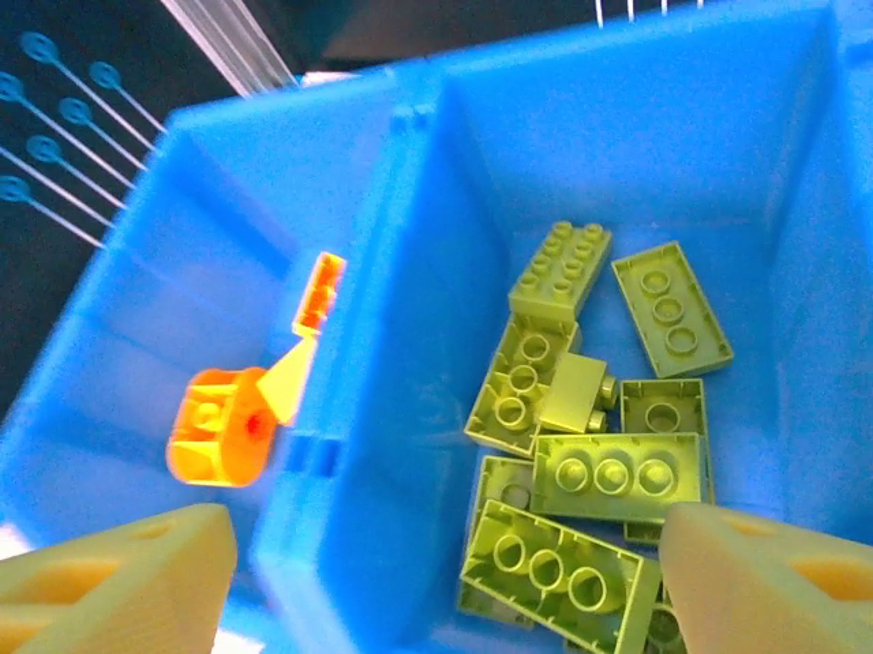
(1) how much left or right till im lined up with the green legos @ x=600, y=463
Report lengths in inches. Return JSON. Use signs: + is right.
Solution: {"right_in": 2.3}
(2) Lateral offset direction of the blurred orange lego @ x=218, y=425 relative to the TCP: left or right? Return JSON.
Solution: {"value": "left"}
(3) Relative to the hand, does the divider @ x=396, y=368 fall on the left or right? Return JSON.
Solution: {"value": "left"}
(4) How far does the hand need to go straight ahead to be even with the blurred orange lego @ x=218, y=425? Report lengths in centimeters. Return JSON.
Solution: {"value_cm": 15.1}
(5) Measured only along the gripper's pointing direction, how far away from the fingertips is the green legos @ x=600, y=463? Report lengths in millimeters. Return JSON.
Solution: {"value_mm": 90}
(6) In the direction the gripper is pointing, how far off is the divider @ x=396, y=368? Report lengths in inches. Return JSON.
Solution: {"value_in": 3.6}
